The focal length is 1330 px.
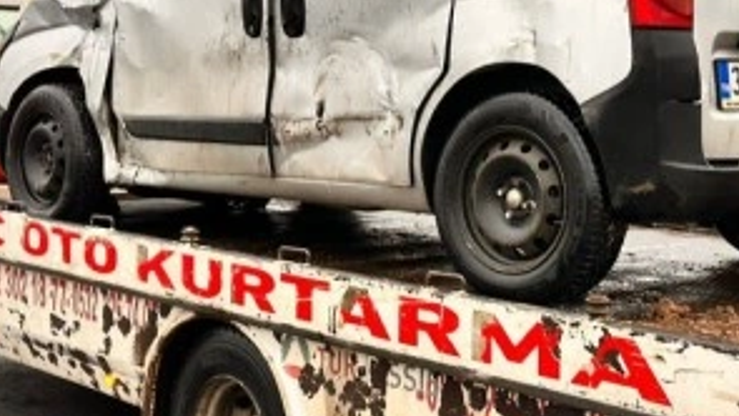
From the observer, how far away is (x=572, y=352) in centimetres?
337

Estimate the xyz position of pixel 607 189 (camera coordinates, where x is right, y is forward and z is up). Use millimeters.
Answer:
(683, 3773, 54)

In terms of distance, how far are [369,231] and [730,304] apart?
90.5 inches

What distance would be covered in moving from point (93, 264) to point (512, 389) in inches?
89.0

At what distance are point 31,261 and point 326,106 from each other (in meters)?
1.83

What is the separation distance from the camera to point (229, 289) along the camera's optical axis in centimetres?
454

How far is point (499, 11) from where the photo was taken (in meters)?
3.98

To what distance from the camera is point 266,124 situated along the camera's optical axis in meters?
4.83

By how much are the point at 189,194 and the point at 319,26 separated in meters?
1.38

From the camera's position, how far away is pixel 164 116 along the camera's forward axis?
530 cm

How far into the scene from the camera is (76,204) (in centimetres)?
579

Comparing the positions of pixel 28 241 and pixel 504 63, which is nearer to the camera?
pixel 504 63

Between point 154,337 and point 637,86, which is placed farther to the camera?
point 154,337

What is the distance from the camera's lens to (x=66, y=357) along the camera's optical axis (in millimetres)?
5624

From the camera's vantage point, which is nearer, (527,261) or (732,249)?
(527,261)

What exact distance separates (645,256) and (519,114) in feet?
4.86

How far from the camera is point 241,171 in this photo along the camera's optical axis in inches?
198

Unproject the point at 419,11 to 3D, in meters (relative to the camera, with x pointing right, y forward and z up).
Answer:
(0.16, 4.22, 0.63)

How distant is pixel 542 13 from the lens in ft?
12.7

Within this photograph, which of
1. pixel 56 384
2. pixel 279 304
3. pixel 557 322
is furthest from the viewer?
pixel 56 384

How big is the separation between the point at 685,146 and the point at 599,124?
25 cm

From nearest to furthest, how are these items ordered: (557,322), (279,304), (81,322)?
(557,322) < (279,304) < (81,322)

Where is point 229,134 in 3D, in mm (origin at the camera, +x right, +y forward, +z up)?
(-524, 5016, 279)
